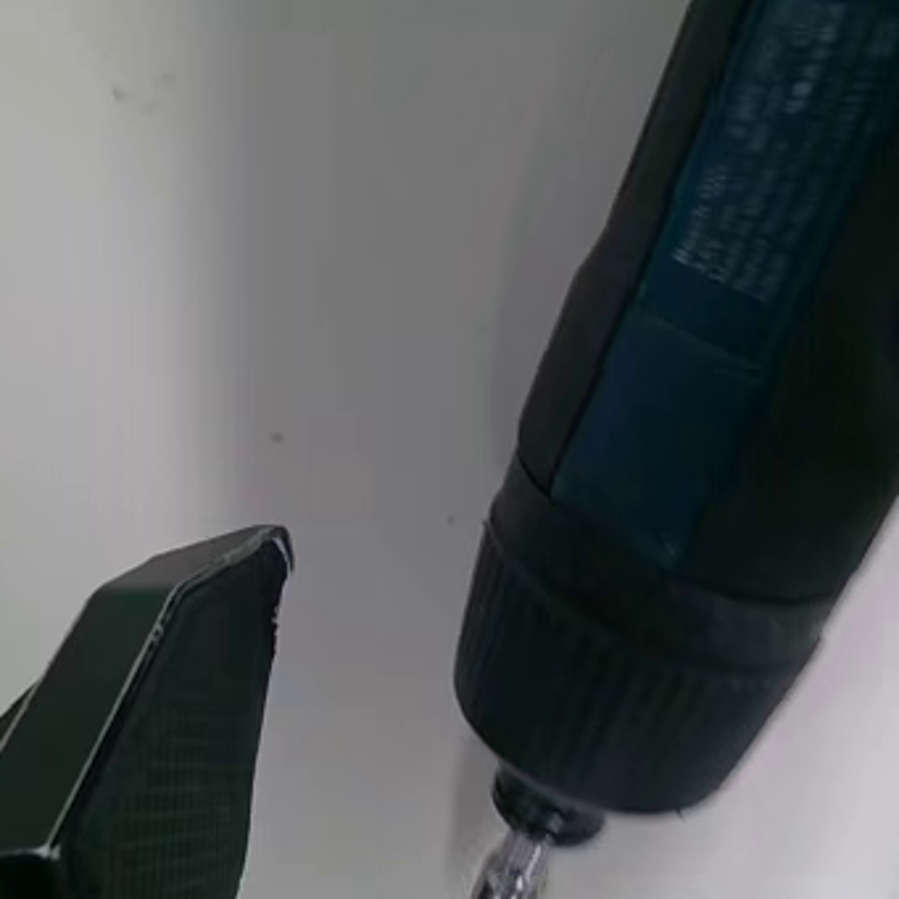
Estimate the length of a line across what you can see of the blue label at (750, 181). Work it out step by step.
Actual span ~ 1.5 cm
Edge pixels: (688, 156), (840, 218)
Span in the image = sqrt((840 - 688)**2 + (218 - 156)**2) = 164 px
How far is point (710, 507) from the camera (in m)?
0.10
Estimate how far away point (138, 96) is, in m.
0.14
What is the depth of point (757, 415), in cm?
9.4
